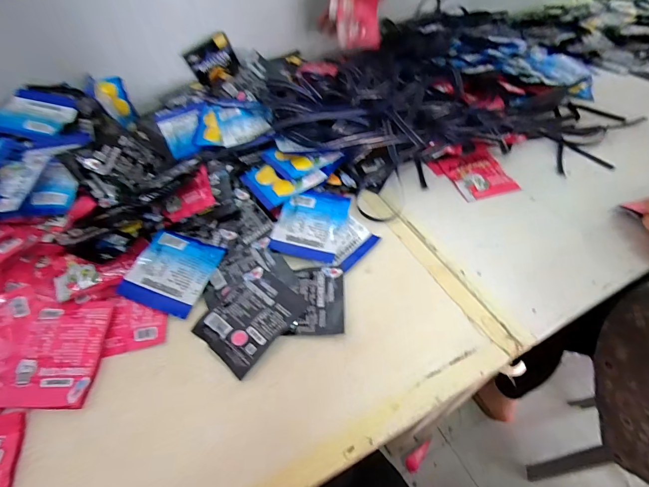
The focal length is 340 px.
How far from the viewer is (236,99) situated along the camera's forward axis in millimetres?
612

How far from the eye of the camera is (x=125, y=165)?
1.625 feet

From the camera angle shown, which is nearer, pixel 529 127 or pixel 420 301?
pixel 420 301

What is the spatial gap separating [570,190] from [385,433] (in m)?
0.442

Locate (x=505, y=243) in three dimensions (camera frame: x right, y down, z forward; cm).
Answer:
(23.9, 0.0, 44.5)

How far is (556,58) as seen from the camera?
73.9 cm

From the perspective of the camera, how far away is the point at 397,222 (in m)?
0.474

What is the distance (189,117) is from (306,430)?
0.521 m

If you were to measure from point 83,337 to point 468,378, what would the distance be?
0.405 meters

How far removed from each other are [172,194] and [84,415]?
0.908 ft

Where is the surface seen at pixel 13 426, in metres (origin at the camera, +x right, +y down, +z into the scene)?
(-0.295, 0.173, 0.321)

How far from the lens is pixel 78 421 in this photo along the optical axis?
328mm

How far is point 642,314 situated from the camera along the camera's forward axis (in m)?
0.502

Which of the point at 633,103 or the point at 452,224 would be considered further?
the point at 633,103

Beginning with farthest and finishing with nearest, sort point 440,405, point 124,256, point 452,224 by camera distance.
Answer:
1. point 452,224
2. point 124,256
3. point 440,405

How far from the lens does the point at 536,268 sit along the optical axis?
1.368 feet

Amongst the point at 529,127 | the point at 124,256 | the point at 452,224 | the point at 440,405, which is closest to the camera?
the point at 440,405

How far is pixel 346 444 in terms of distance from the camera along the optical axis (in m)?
0.305

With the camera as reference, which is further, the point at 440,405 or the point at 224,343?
the point at 224,343

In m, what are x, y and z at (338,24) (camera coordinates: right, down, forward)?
(0.026, -0.387, 0.597)

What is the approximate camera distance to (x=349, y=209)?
1.577ft

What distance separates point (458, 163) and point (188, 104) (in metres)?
0.477

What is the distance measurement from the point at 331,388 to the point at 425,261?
195 mm
